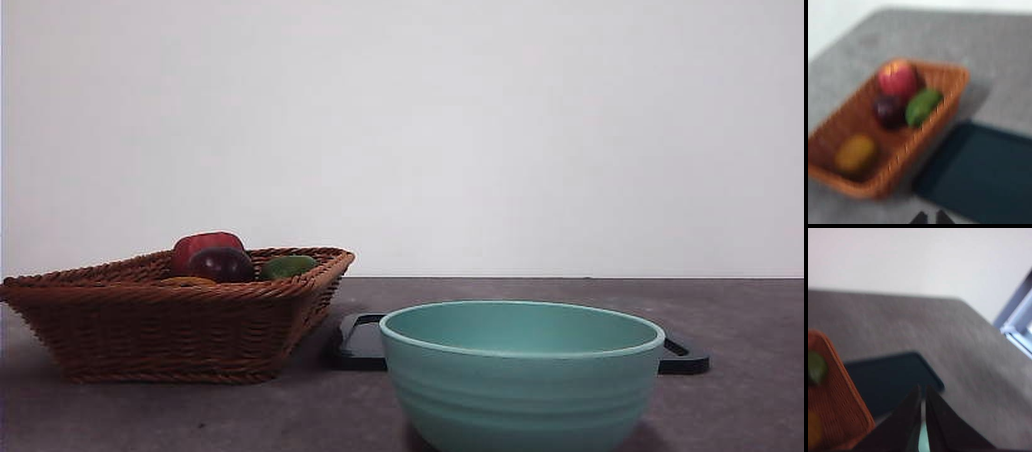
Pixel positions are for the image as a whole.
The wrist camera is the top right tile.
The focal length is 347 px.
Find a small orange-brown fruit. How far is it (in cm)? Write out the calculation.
Pixel: (856, 153)
Edges: (840, 172), (872, 138)
Size in the image = √((872 − 840)² + (172 − 138)²) = 47 px
True size ≈ 7.0 cm
Distance = focal length × true size ÷ size in the image = 347 × 7.0 ÷ 47 = 51.7 cm
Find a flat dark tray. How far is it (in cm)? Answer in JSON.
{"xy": [1027, 191], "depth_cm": 46.0}
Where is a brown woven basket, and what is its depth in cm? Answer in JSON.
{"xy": [882, 176], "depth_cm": 47.1}
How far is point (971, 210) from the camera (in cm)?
46.3
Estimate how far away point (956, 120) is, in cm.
59.8
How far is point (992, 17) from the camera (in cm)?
81.6
